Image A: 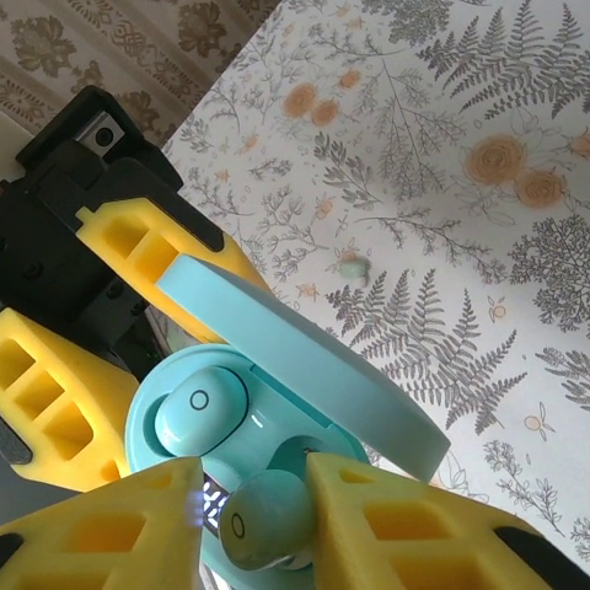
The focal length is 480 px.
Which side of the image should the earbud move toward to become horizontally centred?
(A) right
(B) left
A

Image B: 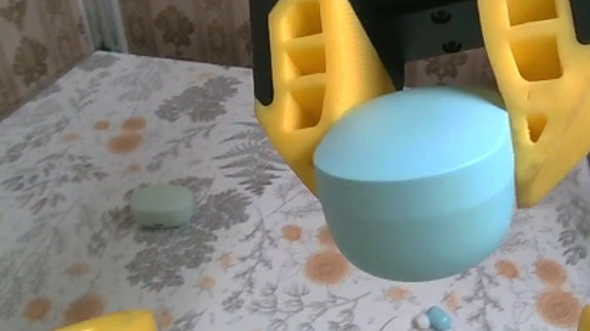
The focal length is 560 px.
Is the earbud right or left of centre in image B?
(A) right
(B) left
A

